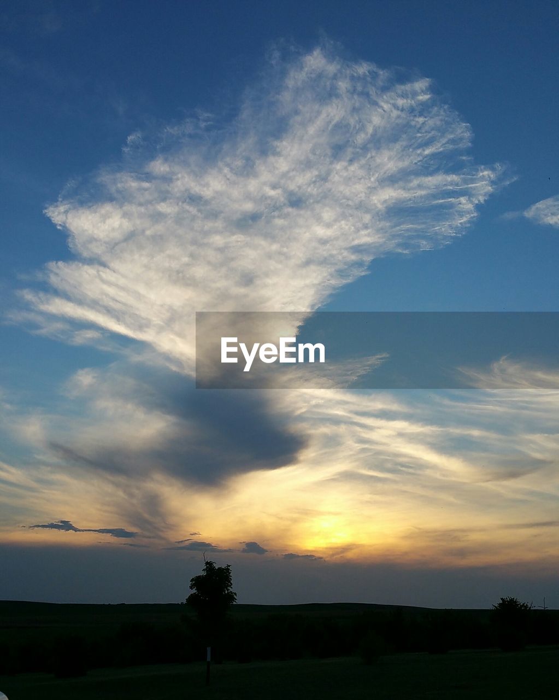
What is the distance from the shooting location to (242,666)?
46.2m

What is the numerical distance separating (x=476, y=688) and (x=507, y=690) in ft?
4.51

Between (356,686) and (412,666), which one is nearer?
(356,686)

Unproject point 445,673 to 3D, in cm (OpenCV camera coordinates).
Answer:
(814, 1583, 3244)

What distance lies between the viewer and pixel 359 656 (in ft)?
140

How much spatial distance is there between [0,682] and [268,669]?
18013 millimetres

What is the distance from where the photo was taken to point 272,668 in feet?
140

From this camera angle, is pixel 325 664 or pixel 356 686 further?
pixel 325 664

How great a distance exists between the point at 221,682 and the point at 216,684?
793 millimetres

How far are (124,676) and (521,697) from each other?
2726 cm

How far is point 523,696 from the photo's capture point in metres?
24.8

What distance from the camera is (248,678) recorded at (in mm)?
35812

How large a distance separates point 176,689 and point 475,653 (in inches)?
962

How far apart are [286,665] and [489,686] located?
20.8 metres

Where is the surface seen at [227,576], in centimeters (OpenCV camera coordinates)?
(-290, 1261, 3697)

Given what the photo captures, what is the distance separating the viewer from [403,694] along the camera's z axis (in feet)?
87.0

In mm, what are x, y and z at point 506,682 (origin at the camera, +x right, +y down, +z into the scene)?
(9726, 14260, 28406)

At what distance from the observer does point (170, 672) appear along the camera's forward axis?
42.9m

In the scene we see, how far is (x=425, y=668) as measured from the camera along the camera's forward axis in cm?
3581

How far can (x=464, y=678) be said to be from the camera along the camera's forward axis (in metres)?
30.4
